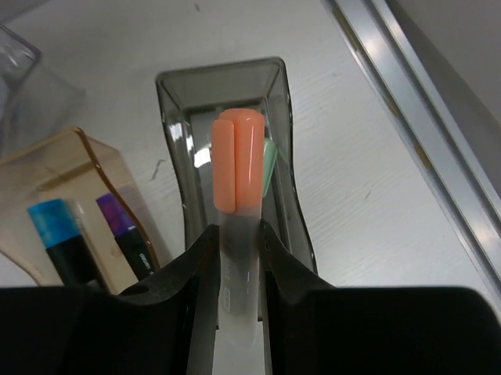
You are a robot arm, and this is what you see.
Relative to the gripper, is the purple cap at (x=120, y=223) on the left?
1. No
2. Yes
2. Yes
Relative to the gripper, is the blue cap at (x=51, y=216) on the left?
1. No
2. Yes
2. Yes
how much further does the gripper need to advance to be level with the blue cap at (x=51, y=216)
1. 0.17 m
2. 0.05 m
3. 0.31 m
4. 0.09 m
2. 0.05 m
Determine the axial distance between the fingertips and the purple cap at (x=120, y=223).
1. 0.05 m
2. 0.08 m
1. 0.05 m
